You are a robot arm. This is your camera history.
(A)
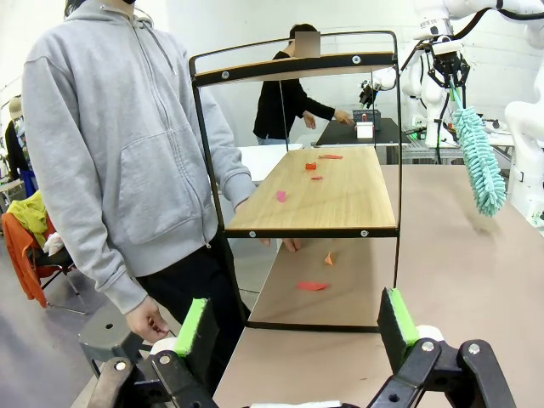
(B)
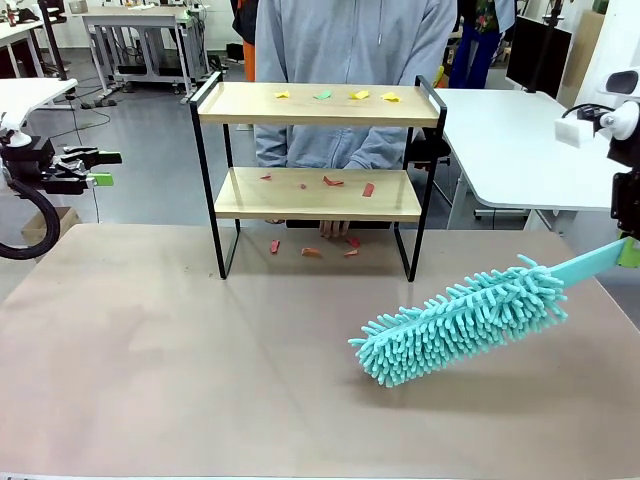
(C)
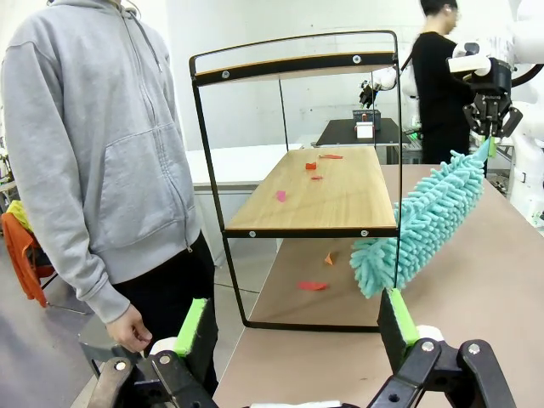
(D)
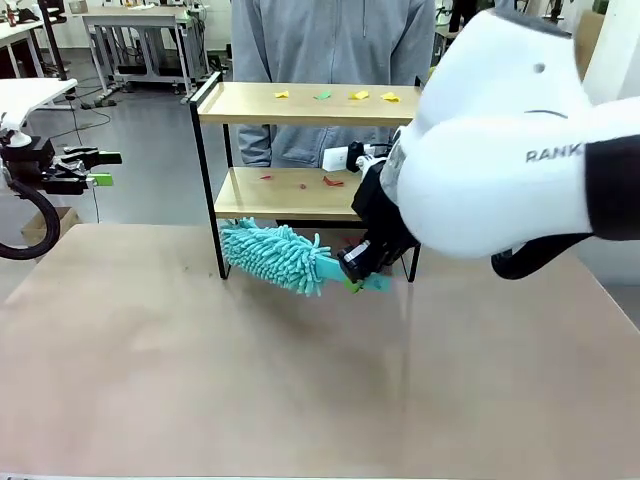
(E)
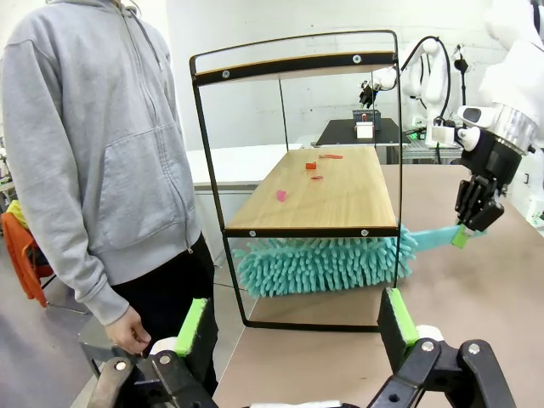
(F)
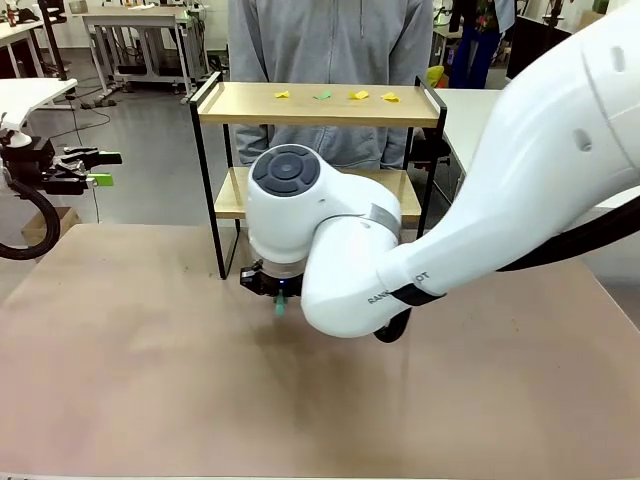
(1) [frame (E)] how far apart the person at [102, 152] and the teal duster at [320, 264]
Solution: Around 408 millimetres
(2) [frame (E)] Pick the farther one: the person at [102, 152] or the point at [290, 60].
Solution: The person at [102, 152]
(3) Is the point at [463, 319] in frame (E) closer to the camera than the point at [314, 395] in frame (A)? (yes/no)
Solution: No
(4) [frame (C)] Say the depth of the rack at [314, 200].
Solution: Around 404 millimetres
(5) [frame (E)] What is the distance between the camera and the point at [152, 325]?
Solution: Around 596 millimetres
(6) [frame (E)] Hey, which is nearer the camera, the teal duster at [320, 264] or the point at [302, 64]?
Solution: The point at [302, 64]
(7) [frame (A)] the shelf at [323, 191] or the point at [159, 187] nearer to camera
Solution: The shelf at [323, 191]
